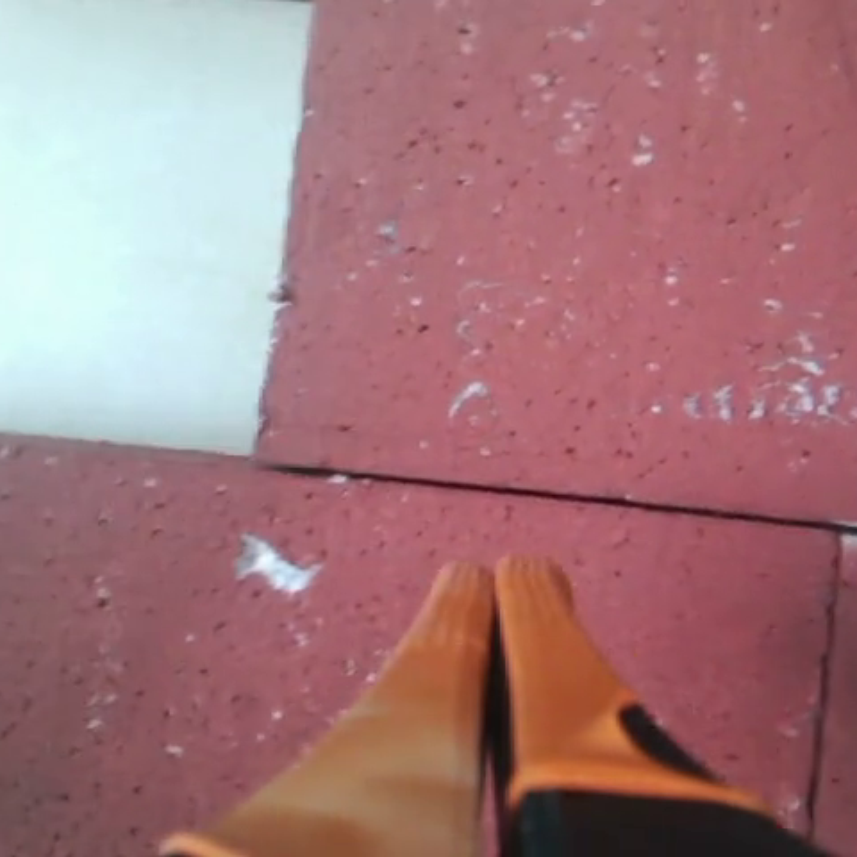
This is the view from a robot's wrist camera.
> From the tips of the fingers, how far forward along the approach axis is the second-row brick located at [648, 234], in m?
Approximately 0.09 m.
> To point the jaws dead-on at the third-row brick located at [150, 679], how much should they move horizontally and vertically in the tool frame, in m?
It's 0.07 m to the left and 0.05 m down in the gripper's frame.
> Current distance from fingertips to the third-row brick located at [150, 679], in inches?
About 4 in straight-line.
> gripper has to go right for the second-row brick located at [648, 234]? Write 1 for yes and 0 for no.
1
